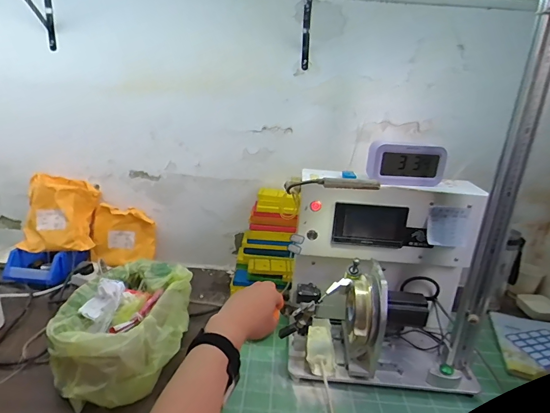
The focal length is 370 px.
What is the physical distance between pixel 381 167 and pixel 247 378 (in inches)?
17.51

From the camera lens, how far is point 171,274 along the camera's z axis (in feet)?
2.476

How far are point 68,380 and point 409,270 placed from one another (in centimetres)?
63.2

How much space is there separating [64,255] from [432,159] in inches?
33.72

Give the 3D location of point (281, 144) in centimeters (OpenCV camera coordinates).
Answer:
(1.7, -15.5, 91.9)

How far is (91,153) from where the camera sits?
95.1 cm

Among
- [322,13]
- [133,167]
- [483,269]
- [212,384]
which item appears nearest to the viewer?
[212,384]

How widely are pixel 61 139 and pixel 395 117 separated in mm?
901

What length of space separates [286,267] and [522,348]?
1.675ft

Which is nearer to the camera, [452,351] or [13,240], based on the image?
[452,351]

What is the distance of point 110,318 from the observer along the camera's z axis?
0.665 meters

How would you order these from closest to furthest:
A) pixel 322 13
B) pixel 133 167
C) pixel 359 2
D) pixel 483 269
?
pixel 483 269, pixel 359 2, pixel 322 13, pixel 133 167

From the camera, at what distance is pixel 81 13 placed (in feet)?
2.722

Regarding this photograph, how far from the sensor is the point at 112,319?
2.182ft

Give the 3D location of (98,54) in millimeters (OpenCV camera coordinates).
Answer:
(-418, -361, 866)

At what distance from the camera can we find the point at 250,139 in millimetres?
903

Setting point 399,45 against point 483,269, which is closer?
point 483,269

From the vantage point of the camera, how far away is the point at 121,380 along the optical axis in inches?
22.72

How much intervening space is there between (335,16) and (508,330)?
0.788m

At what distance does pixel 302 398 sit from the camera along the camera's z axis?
61.5 centimetres

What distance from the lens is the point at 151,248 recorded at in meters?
0.975

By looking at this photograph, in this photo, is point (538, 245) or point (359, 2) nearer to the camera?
point (359, 2)

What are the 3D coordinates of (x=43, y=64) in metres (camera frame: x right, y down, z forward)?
(-0.559, -0.342, 0.881)
